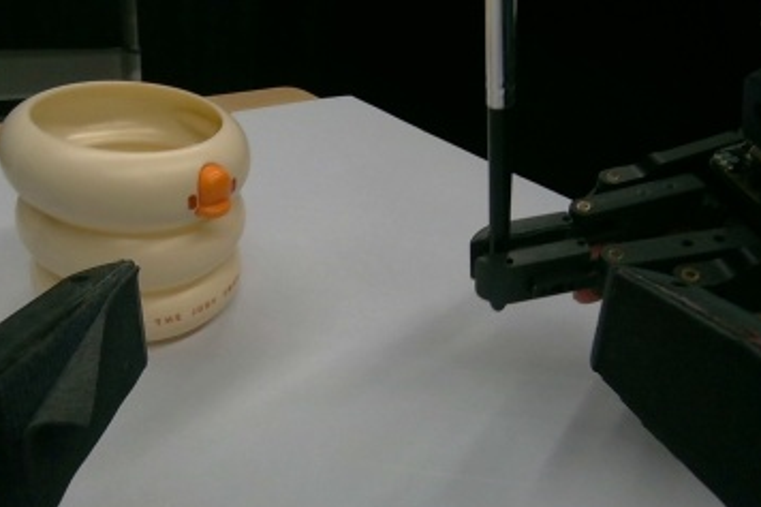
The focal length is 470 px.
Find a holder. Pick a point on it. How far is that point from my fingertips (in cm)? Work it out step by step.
Where the fingertips would meet: pixel (362, 287), depth ~ 11.4 cm
Holder: pixel (127, 202), depth ~ 17.3 cm
Forward = object depth - fingertip depth = 17.3 - 11.4 = 5.9 cm
Right of the fingertips ~ -8.3 cm
Down from the fingertips ~ -2.8 cm
Distance = sqrt(forward**2 + right**2 + down**2) = sqrt(5.9**2 + (-8.3)**2 + (-2.8)**2) = 10.6 cm
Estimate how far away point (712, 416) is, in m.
0.067
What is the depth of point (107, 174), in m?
0.169
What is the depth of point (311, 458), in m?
0.196
